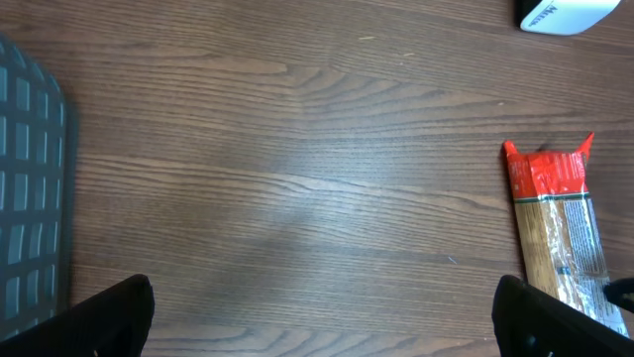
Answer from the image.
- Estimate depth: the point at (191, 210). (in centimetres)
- Its depth is about 33.4 centimeters.
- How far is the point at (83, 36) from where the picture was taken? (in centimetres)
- 33.5 centimeters.
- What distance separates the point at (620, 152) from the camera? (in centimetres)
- Roughly 40.1 centimeters.
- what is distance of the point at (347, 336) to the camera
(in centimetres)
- Approximately 34.3 centimeters.
